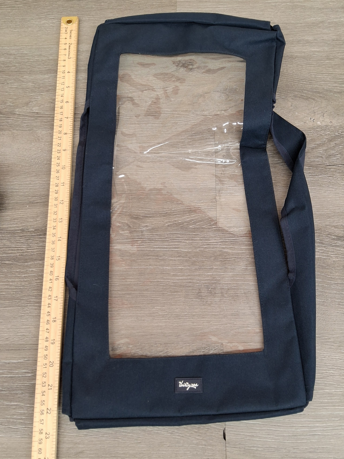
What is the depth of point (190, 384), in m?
0.380
